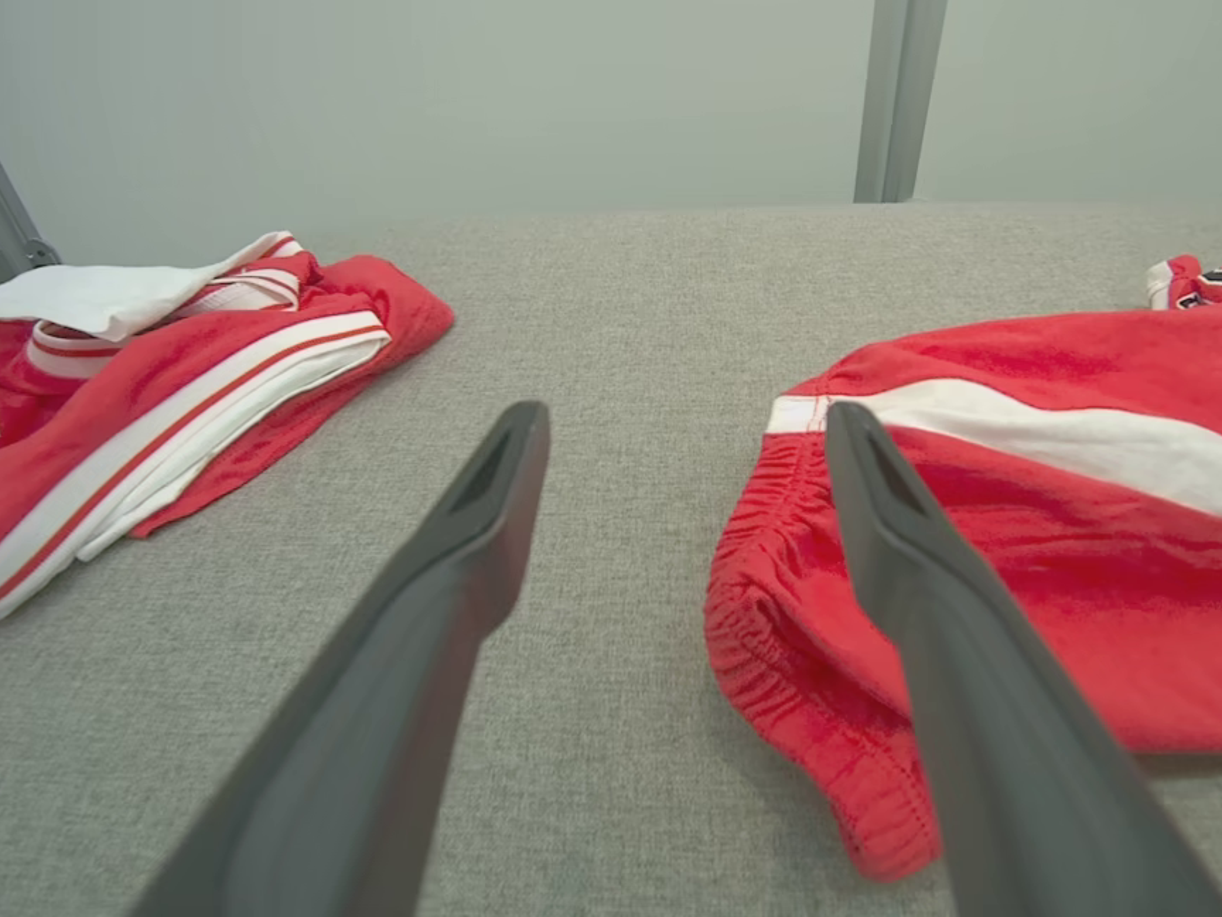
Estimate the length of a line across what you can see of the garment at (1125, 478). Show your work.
True span ≈ 12.8 cm
Edges: (1087, 313), (1188, 750)
Apparent span = √((1188 - 1087)² + (750 - 313)²) = 449 px
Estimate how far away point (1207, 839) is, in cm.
15.4
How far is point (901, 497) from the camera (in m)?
0.087
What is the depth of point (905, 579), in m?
0.078
